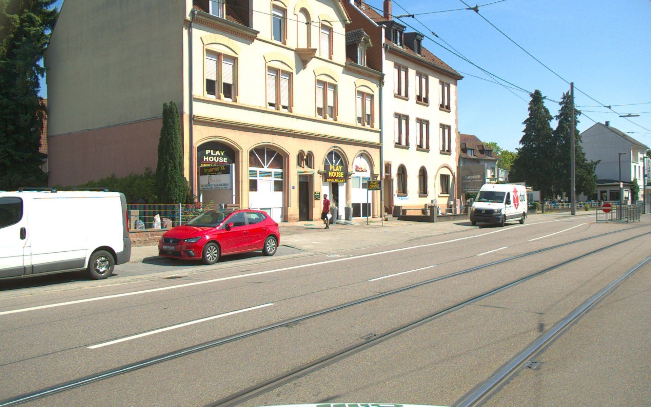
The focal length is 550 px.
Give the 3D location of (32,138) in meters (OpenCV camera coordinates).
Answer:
(-16.77, -3.31, 30.77)

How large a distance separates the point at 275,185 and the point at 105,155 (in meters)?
8.68

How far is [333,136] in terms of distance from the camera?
32453 mm

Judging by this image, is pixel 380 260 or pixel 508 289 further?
pixel 380 260

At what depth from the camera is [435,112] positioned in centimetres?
4327

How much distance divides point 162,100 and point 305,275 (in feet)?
49.5

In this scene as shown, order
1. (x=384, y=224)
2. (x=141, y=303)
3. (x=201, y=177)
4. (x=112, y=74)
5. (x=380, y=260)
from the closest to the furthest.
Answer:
(x=141, y=303), (x=380, y=260), (x=201, y=177), (x=112, y=74), (x=384, y=224)

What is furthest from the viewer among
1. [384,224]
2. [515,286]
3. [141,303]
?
[384,224]

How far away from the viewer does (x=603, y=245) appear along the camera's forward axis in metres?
18.7

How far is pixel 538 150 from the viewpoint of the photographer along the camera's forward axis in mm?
78653

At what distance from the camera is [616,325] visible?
22.5 feet

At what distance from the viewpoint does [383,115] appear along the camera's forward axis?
37063 mm

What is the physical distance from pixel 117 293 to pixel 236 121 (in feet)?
53.3

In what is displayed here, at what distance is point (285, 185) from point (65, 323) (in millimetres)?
21733

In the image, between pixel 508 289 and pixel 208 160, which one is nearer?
pixel 508 289

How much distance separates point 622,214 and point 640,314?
37.1m

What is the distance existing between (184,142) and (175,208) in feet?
9.51

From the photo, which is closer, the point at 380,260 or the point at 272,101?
the point at 380,260

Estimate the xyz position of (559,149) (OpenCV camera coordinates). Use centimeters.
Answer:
(3250, -690, 7781)

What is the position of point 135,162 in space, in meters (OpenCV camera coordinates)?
(-9.29, -1.71, 26.07)

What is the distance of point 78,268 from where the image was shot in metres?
12.1

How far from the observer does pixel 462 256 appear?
15907 millimetres

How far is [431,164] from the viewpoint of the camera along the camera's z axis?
4249 cm
